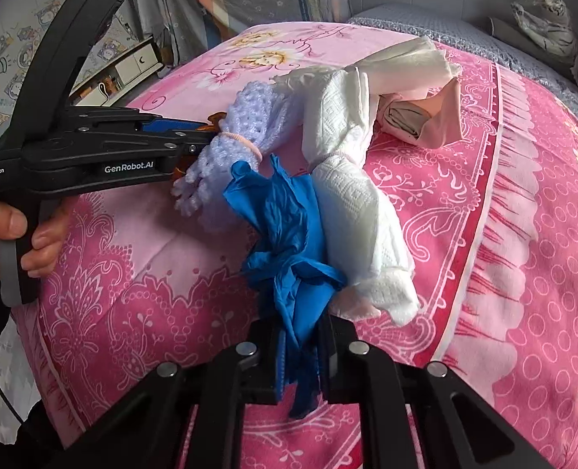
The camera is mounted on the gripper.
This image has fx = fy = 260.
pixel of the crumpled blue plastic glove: <289, 254>
